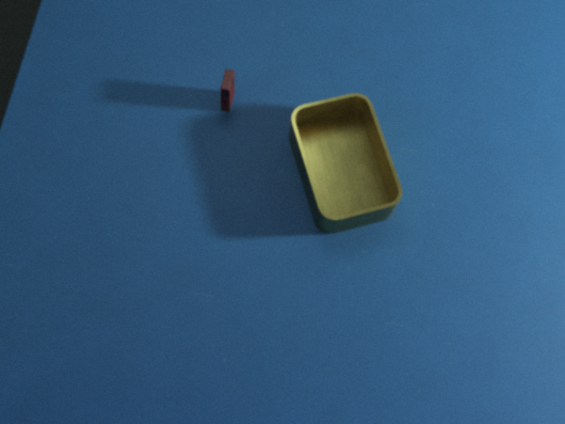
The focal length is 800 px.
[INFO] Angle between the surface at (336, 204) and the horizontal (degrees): 0
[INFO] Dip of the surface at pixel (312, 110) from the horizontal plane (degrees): 89
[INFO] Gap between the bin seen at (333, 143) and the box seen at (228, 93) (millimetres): 93
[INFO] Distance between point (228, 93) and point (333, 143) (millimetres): 171
